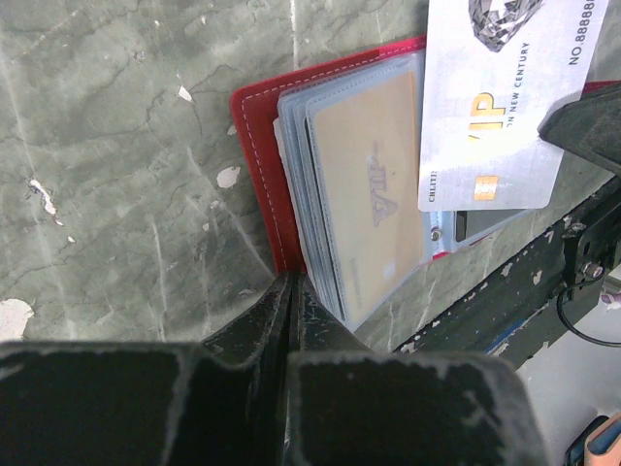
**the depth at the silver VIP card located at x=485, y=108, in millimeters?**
140

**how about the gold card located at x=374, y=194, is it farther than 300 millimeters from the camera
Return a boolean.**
False

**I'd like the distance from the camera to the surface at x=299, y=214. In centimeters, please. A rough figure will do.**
13

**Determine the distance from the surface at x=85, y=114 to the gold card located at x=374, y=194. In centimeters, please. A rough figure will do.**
10

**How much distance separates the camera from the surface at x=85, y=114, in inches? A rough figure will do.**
4

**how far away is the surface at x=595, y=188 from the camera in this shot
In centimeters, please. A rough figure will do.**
25

